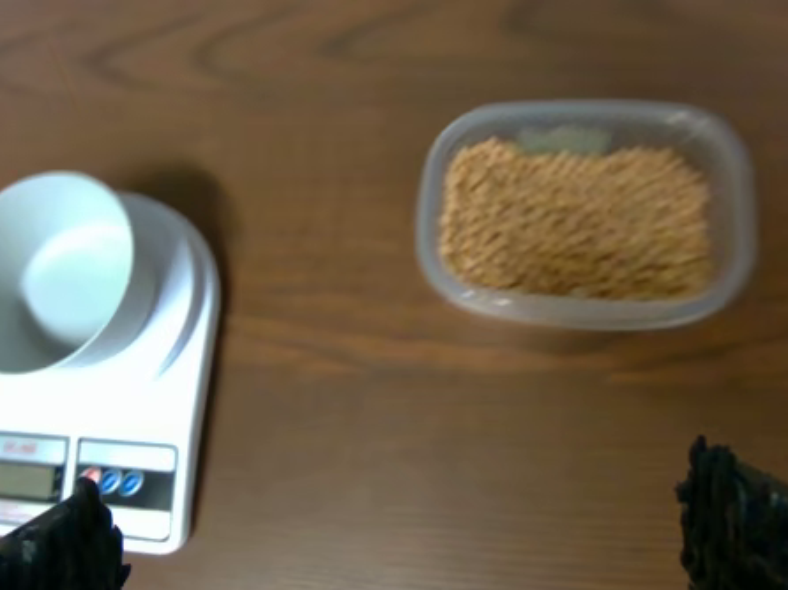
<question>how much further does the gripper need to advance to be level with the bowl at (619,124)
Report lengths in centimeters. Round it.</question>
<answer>Around 25 cm forward.</answer>
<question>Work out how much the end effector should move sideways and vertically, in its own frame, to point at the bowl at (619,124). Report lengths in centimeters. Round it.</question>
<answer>Aligning the claw with the bowl at (619,124) in the gripper frame takes 13 cm right and 4 cm up.</answer>
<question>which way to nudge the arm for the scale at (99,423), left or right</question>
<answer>Left.</answer>
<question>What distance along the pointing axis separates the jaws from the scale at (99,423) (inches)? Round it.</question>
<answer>Estimated 9 in.</answer>
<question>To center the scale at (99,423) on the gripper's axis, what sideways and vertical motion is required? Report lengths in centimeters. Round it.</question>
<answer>Move the gripper 17 cm left and 13 cm down.</answer>
